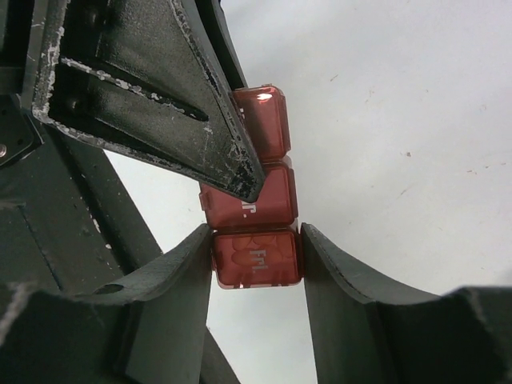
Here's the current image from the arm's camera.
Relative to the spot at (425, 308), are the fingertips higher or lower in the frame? higher
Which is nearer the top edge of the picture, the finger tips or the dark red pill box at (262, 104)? the dark red pill box at (262, 104)
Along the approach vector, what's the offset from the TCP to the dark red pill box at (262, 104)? 2.3 cm
